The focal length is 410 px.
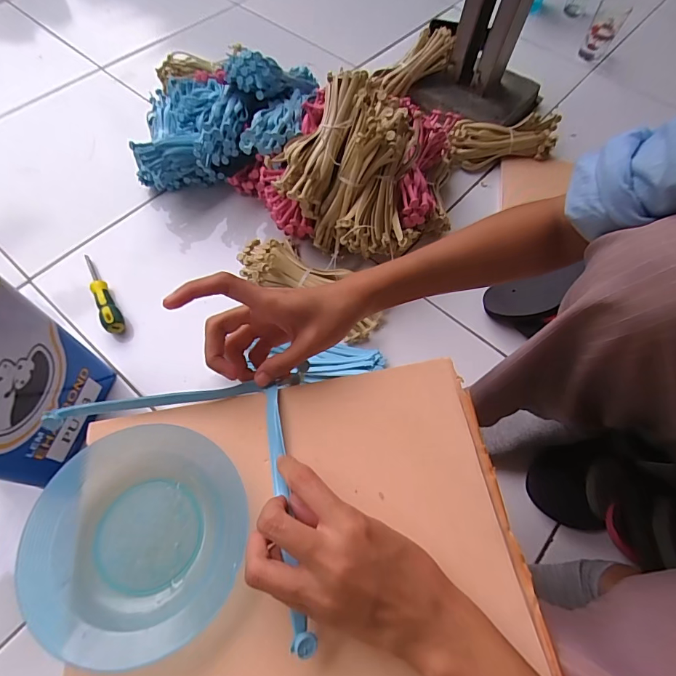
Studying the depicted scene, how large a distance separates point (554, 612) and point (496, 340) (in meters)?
0.36

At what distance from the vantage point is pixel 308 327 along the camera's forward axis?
299 mm

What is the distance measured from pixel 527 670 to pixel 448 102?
0.86 m

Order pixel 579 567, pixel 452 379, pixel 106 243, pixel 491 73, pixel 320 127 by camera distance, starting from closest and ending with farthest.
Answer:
pixel 452 379 < pixel 579 567 < pixel 320 127 < pixel 106 243 < pixel 491 73

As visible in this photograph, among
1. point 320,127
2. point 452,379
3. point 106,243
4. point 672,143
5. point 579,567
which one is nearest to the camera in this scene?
point 672,143

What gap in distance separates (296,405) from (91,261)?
519 millimetres

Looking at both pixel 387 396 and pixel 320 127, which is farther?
pixel 320 127

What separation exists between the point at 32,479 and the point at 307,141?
0.54m

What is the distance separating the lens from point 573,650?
25.1 centimetres

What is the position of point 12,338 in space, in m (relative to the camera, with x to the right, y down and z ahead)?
(-0.311, 0.000, 0.389)

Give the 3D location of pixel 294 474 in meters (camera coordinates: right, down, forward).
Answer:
(-0.027, 0.083, 0.249)

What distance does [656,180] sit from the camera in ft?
0.80

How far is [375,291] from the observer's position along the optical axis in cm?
32.4

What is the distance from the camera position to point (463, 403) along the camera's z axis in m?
0.31

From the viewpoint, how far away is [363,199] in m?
0.57

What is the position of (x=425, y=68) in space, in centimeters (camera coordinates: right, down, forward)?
(16.9, -51.9, 78.6)

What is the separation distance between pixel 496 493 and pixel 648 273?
169 millimetres

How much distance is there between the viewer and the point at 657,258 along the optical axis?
0.748 feet

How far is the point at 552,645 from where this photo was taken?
253 mm

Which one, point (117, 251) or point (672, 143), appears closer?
point (672, 143)

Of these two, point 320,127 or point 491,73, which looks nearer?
point 320,127

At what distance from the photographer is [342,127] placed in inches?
22.25

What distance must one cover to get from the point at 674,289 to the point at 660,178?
73 mm
